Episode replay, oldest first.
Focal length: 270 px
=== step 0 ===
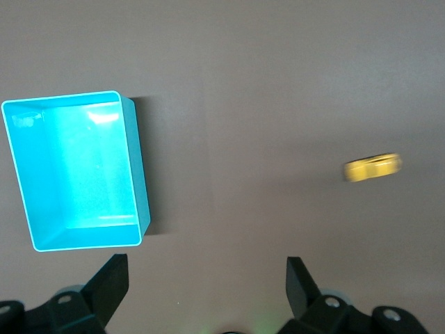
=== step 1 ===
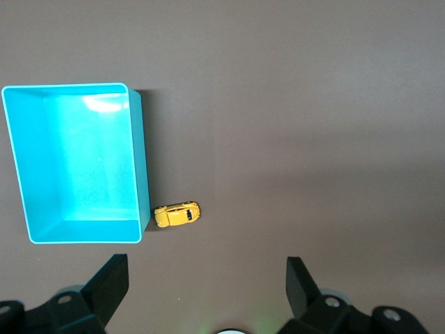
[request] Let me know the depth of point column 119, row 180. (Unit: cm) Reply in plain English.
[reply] The range from the camera to point column 119, row 180 is 63.9 centimeters.
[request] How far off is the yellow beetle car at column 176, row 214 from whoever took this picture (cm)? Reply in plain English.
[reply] The scene depth at the yellow beetle car at column 176, row 214 is 62.6 centimeters.
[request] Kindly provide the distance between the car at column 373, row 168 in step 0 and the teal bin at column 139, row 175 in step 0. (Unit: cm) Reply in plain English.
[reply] A straight line from the car at column 373, row 168 in step 0 to the teal bin at column 139, row 175 in step 0 would be 52.9 centimeters long.
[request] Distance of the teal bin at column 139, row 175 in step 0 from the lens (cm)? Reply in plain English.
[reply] The z-distance from the camera to the teal bin at column 139, row 175 in step 0 is 61.5 centimeters.
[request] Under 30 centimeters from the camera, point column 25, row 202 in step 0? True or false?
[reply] False.
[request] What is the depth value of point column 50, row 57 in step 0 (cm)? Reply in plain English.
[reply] The camera sees point column 50, row 57 in step 0 at a depth of 60.4 centimeters.
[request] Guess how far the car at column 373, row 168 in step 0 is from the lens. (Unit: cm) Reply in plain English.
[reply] The depth of the car at column 373, row 168 in step 0 is 60.0 centimeters.
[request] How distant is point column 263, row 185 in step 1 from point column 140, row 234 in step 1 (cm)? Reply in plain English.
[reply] The direct distance between point column 140, row 234 in step 1 and point column 263, row 185 in step 1 works out to 29.3 centimeters.
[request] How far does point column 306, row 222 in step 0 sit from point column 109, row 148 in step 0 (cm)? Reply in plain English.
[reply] From point column 109, row 148 in step 0 to point column 306, row 222 in step 0 it is 51.1 centimeters.
